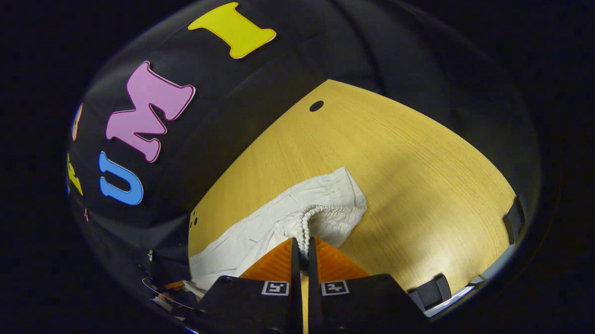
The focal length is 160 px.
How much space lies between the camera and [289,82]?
537 millimetres

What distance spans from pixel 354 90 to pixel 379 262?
21.13 inches

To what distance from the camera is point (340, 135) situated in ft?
1.234

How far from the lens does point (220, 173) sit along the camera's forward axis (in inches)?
25.55

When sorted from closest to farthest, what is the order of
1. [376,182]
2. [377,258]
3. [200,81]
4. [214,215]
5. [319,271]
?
[319,271], [377,258], [376,182], [200,81], [214,215]

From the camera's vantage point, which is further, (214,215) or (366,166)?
(214,215)

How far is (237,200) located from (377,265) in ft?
1.470

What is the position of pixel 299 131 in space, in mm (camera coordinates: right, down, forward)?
(7, -128, 493)

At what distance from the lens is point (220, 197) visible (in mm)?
568

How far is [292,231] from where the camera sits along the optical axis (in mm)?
147

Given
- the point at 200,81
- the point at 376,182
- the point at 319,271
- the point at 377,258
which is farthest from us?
the point at 200,81

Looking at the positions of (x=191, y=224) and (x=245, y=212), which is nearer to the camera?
(x=245, y=212)

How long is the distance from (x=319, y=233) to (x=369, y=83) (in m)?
0.659

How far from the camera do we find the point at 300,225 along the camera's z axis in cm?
14.6

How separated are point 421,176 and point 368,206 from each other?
0.111 meters

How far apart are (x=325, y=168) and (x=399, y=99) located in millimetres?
473

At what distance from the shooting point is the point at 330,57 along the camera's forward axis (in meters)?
0.483

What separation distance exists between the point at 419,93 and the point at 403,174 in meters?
0.421

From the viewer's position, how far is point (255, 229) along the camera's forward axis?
351 millimetres

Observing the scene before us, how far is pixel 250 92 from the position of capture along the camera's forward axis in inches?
19.47

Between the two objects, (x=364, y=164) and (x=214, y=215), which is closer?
(x=364, y=164)

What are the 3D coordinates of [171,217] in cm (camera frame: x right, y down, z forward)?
(-67.8, 29.8, 60.5)

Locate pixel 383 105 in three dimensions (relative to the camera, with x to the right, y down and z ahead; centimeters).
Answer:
(22.3, -18.4, 34.0)
